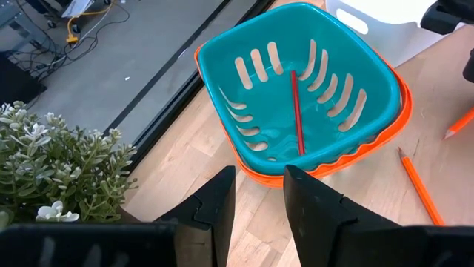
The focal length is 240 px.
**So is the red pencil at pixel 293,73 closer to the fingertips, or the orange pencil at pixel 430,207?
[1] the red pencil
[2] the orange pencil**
[2] the orange pencil

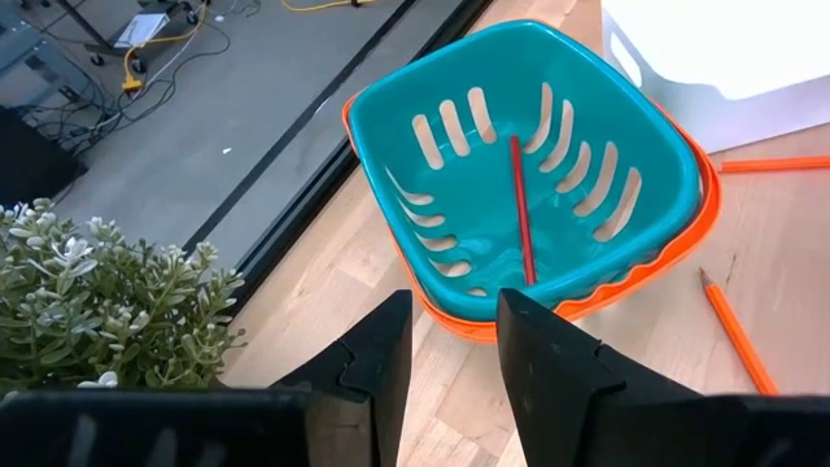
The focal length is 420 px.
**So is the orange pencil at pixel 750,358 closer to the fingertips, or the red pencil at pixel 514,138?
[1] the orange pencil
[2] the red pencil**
[1] the orange pencil

